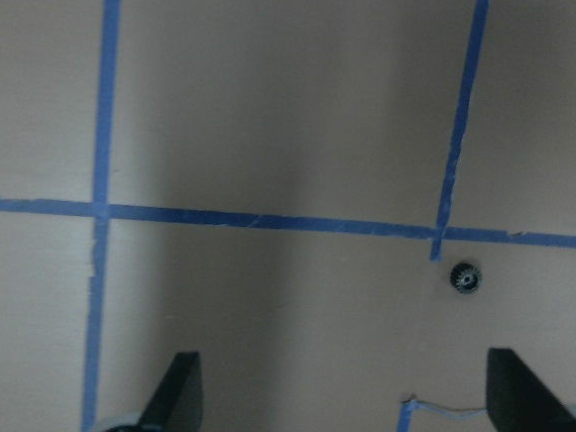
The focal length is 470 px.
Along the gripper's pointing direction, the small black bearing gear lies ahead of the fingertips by 20.2 cm.
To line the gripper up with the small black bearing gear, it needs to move 11.2 cm right.
